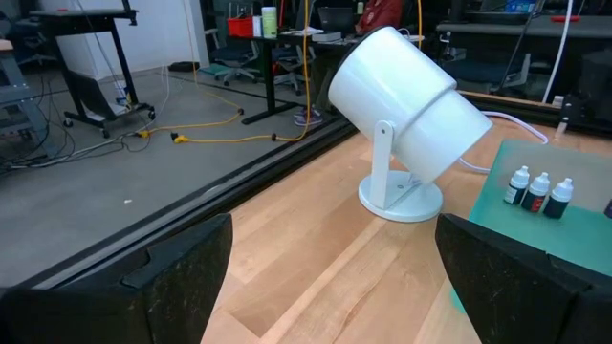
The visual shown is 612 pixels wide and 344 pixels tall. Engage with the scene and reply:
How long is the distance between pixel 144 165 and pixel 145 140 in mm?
398

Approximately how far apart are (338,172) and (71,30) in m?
2.26

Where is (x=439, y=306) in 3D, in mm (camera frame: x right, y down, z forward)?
(116, 117, 273)

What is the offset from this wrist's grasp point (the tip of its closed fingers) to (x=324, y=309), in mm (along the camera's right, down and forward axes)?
(4, 100, 163)

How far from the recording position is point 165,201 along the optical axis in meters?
1.59

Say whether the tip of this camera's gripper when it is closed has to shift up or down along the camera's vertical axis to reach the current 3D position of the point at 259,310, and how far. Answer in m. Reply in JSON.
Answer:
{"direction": "down", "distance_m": 0.101}

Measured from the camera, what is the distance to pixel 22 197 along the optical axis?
5.322ft

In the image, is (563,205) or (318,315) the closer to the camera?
(318,315)

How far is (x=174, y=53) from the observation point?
3.67 metres

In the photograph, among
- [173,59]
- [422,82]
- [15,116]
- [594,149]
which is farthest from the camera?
[173,59]

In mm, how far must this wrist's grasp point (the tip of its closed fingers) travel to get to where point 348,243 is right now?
242

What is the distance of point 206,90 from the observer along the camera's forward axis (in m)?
3.28

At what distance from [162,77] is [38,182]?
91.98 inches

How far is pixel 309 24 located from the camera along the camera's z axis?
2155 millimetres

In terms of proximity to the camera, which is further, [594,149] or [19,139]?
[19,139]

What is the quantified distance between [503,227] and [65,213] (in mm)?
1828

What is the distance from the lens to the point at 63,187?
1.70m

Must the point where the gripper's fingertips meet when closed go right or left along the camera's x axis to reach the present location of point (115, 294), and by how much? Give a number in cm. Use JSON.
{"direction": "left", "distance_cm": 4.5}

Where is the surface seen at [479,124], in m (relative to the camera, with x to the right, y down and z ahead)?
(0.166, -0.049, 0.298)

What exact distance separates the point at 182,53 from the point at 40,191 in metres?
2.60

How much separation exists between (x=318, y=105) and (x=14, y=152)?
2.09m

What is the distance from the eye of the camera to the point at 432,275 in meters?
0.30

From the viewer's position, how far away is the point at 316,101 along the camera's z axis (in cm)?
239.9

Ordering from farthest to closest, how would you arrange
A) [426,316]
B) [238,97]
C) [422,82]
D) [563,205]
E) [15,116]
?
1. [238,97]
2. [15,116]
3. [563,205]
4. [422,82]
5. [426,316]

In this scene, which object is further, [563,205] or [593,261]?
[563,205]

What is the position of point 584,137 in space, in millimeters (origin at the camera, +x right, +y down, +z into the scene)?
(520, -72, 576)

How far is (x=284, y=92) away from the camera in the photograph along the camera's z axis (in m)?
3.12
